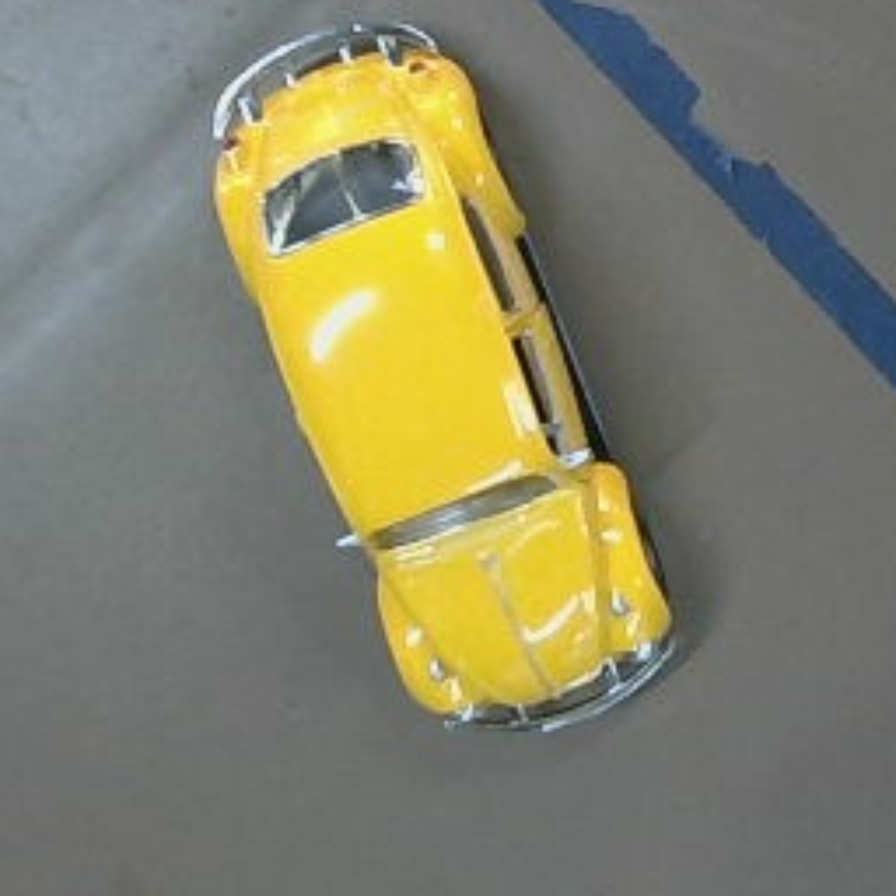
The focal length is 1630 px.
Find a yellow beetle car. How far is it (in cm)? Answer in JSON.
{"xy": [372, 225], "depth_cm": 25.5}
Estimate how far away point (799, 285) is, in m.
0.288
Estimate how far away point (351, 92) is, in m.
0.268
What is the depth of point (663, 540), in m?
0.297
